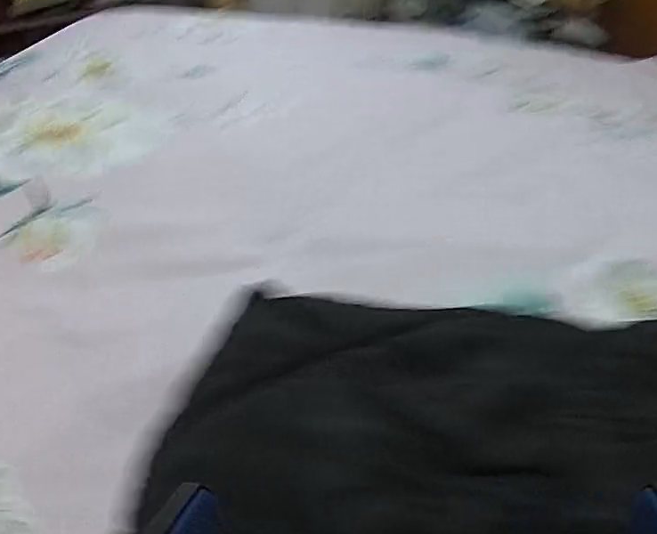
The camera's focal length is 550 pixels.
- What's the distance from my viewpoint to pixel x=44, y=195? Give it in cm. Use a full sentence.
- Along the camera's viewing axis, pixel x=44, y=195 is 38.5 cm out.
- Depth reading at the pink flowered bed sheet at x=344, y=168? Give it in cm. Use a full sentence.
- The distance from the camera to the pink flowered bed sheet at x=344, y=168 comes out to 47.3 cm.
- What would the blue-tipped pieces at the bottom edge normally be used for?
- Gripping and picking things up.
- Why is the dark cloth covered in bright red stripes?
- It isn't striped; it's plain black.
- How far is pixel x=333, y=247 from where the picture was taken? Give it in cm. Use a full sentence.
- Looking through the camera, pixel x=333, y=247 is about 37.8 cm away.
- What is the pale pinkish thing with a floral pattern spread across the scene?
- A flowered sheet or cloth.
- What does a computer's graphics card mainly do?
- It processes and renders the images shown on the screen.
